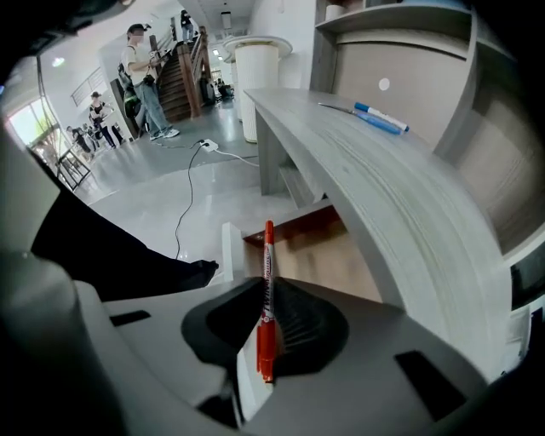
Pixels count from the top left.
Operator: Farther one, the open drawer at (336, 256) or the spot at pixel (270, 254)?
Robot: The open drawer at (336, 256)
Operator: Farther one, the red marker pen at (268, 256) or the spot at pixel (279, 249)?
Robot: The spot at pixel (279, 249)
Operator: The spot at pixel (307, 215) or the spot at pixel (276, 289), farther from camera?
Robot: The spot at pixel (307, 215)
Operator: What depth does the camera see the spot at pixel (227, 162) at in centimeters?
Robot: 84.1 centimetres
Operator: Depth to the spot at pixel (349, 146), please. Use centimeters.
Robot: 8.4 centimetres
Operator: How far away does the spot at pixel (209, 209) sit from the point where this was shot in centimeters?
Robot: 94.1 centimetres
Operator: What's the as-the-crow-flies distance from the red marker pen at (268, 256) to the open drawer at (336, 256) in centimeters?
Robot: 10.5 centimetres
Operator: How far is the spot at pixel (227, 162) from the spot at pixel (307, 215) in centimeters?
Robot: 86.1 centimetres
